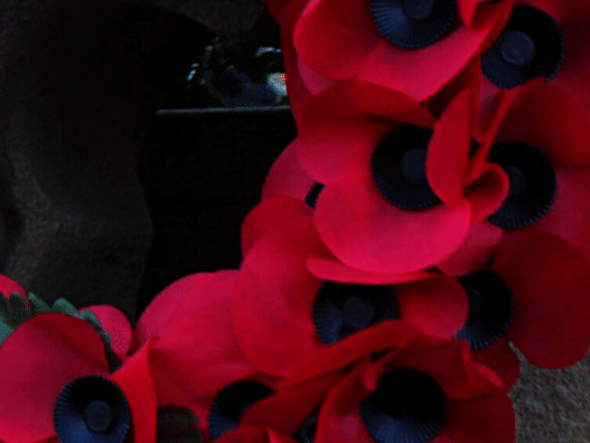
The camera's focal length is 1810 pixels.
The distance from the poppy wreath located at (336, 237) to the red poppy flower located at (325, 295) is twenty-seven millimetres.
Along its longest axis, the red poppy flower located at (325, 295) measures eighty-eight millimetres.
